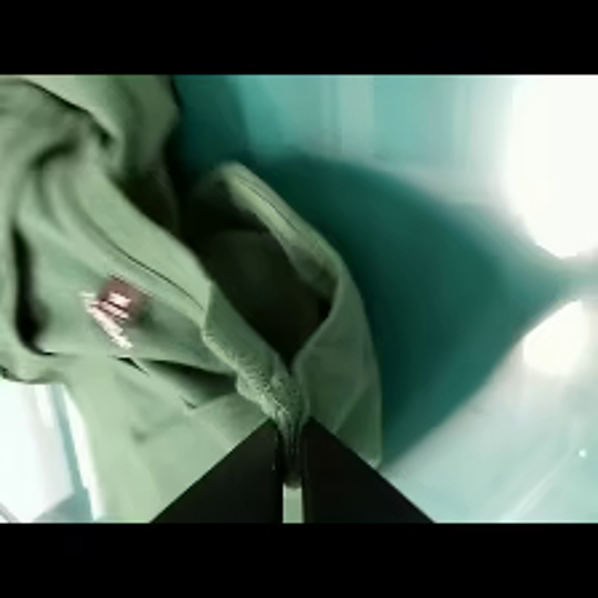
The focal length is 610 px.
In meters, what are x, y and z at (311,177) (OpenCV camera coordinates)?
(0.023, -0.069, 0.272)

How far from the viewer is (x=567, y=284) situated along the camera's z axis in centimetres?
20.9

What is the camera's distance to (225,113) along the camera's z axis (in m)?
0.293

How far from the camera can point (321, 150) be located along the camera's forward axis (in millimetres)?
263

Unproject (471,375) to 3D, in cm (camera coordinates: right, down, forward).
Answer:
(8.5, 1.7, 24.6)

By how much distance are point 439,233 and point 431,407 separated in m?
0.076

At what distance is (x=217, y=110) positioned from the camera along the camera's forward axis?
0.296 metres

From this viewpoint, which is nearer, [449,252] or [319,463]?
[319,463]

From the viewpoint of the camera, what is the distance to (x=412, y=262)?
9.86 inches

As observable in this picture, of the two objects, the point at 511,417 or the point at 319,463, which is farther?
the point at 511,417

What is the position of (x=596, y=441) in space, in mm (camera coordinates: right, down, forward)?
(120, 39, 219)

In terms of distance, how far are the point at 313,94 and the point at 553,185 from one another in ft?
0.344

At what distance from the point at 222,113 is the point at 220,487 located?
208mm

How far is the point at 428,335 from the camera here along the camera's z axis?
25.6 centimetres

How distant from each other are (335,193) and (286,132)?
36 mm

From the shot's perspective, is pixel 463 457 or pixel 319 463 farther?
pixel 463 457

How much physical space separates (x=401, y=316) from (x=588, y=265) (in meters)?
0.078

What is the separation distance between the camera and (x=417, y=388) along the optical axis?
0.267 meters

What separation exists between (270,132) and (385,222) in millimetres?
71

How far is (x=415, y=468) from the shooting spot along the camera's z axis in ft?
0.916

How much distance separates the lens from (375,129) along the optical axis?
0.792 feet
